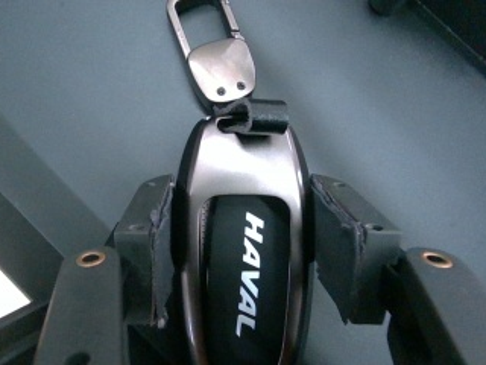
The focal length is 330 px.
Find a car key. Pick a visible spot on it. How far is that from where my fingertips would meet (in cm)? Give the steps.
Where the fingertips would meet: at (239, 201), depth ≈ 11.2 cm
Car key: at (237, 228), depth ≈ 8.6 cm
Forward = object depth - fingertip depth = 8.6 - 11.2 = -2.6 cm
Right of the fingertips ≈ -0.3 cm
Down from the fingertips ≈ 0.6 cm
Total distance = √(forward² + right² + down²) = √((-2.6)² + (-0.3)² + 0.6²) = 2.7 cm
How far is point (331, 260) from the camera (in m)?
0.078
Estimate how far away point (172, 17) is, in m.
0.111
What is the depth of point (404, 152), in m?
0.114
